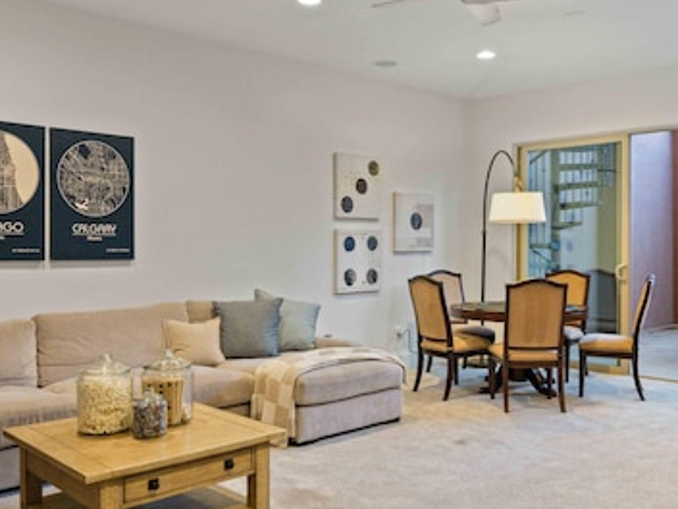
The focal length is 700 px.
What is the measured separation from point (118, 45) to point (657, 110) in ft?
15.0

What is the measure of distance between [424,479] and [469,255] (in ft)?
13.9

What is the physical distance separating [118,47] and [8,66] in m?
0.78

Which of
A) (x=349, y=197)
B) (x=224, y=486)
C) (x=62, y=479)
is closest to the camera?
(x=62, y=479)

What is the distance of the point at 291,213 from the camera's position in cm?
601

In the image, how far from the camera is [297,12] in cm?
479

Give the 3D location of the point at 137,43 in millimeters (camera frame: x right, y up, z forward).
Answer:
(-1455, 1531, 5064)

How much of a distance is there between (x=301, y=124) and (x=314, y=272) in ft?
4.30

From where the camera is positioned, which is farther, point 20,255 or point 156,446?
point 20,255

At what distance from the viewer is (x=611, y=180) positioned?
6.68m

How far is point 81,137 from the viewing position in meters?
4.79

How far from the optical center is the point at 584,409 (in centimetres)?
509

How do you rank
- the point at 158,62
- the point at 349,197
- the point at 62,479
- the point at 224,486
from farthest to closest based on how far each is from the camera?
the point at 349,197 > the point at 158,62 > the point at 224,486 > the point at 62,479

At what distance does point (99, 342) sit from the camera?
4489 mm

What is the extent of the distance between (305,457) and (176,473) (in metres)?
1.39

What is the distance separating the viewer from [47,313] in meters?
4.58

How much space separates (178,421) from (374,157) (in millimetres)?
4081

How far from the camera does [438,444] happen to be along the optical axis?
13.9 feet

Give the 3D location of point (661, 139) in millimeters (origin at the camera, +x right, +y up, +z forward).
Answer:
(4766, 1693, 10089)

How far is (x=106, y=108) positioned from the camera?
194 inches

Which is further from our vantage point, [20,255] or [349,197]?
[349,197]

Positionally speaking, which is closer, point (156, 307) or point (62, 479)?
point (62, 479)

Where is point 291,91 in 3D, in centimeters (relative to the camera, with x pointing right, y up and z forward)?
(-40, 141, 601)
